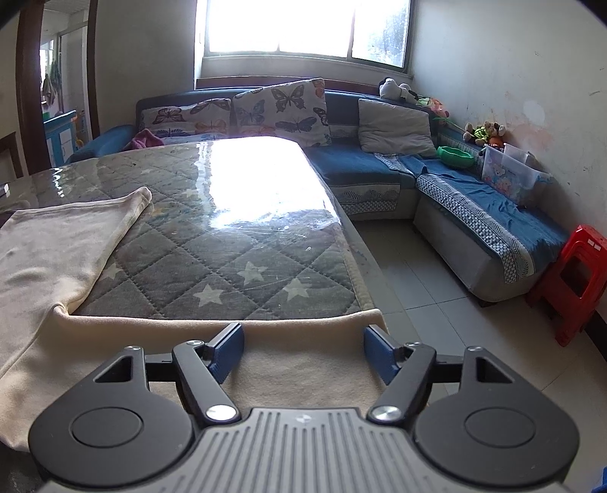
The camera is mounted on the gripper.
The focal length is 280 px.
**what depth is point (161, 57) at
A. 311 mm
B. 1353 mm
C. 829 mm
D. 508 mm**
B

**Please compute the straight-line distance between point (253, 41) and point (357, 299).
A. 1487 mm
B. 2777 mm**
B

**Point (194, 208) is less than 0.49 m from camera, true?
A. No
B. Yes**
B

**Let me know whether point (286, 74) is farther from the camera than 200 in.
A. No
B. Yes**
A

